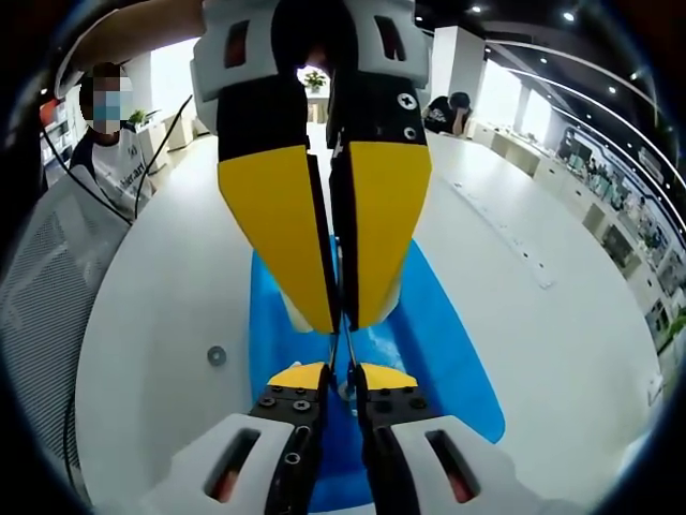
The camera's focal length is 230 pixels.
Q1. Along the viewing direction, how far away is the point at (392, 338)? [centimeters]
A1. 17 cm.

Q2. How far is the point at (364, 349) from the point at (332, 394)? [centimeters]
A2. 4 cm.

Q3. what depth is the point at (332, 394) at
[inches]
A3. 5 in.

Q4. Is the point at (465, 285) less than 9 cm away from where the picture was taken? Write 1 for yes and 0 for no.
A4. 0

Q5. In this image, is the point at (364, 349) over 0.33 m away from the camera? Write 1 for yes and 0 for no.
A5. 0

